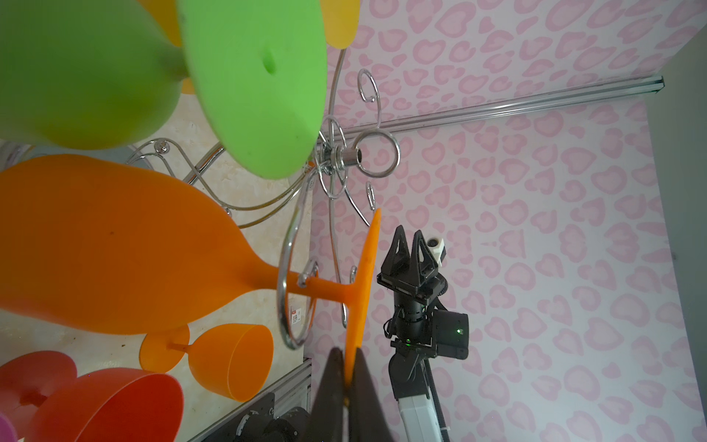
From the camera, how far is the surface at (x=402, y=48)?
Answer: 57.9 centimeters
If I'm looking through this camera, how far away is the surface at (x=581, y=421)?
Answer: 59.0 centimeters
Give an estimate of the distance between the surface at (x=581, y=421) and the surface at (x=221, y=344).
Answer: 83.0 centimeters
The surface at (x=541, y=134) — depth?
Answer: 71.3 centimeters
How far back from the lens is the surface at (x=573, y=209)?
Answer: 66.5 centimeters
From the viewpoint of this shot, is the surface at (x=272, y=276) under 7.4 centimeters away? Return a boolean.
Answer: False
